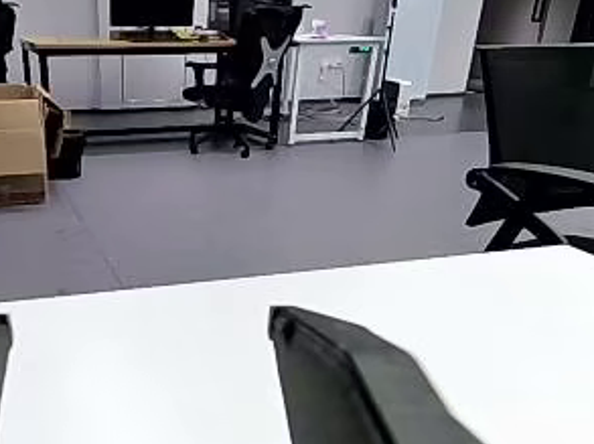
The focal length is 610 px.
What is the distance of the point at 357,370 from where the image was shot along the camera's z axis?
0.073m

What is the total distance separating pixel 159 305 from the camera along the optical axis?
17.62 inches

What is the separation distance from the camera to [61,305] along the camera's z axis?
424mm

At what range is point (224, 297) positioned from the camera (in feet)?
1.557
